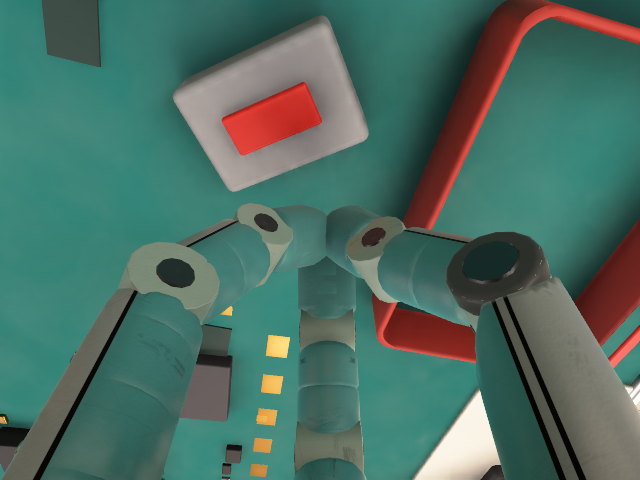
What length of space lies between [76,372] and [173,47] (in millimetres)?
118

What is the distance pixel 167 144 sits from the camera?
0.163 meters

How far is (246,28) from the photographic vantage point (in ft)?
0.461

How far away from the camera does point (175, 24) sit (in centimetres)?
14.0

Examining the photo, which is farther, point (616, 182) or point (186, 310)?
point (616, 182)

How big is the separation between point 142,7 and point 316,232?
0.092 metres

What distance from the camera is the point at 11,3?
0.137m

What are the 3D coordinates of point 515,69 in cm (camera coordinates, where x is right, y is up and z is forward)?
(6.7, 5.8, 14.7)

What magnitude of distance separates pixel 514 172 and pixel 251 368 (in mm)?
165

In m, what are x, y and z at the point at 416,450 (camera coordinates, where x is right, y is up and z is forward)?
(0.064, -0.139, 0.284)

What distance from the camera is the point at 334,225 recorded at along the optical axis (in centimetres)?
12.2

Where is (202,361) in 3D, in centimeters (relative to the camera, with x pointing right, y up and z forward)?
(-6.1, -6.3, 22.5)

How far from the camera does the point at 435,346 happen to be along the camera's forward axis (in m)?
0.197

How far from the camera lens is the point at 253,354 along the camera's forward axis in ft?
0.757

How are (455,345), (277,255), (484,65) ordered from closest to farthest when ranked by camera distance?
(277,255) < (484,65) < (455,345)

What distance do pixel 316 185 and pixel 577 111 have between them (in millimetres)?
99

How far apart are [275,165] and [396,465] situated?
24.1 cm

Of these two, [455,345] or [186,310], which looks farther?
[455,345]

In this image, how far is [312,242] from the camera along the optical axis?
121mm

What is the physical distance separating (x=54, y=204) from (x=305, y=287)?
0.119 metres

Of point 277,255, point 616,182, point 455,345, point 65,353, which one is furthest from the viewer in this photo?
point 65,353

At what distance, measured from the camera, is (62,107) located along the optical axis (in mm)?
155
